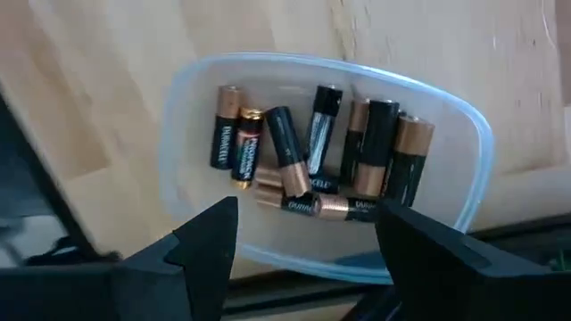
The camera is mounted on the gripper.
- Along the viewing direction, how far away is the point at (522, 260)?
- 63 mm
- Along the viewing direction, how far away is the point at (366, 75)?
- 154 mm
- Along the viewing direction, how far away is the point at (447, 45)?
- 144 mm
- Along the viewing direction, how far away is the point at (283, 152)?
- 160 mm
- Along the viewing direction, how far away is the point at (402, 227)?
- 85 mm
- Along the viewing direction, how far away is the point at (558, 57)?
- 139 mm
